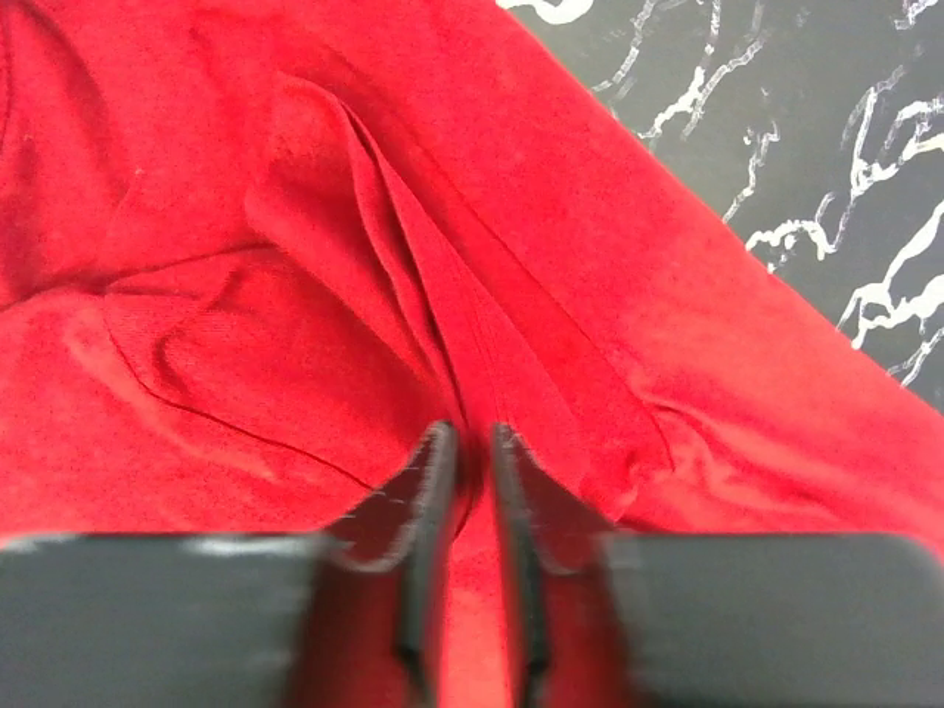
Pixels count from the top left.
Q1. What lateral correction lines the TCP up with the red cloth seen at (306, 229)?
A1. left by 46 millimeters

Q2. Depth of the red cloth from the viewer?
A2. 162 millimeters

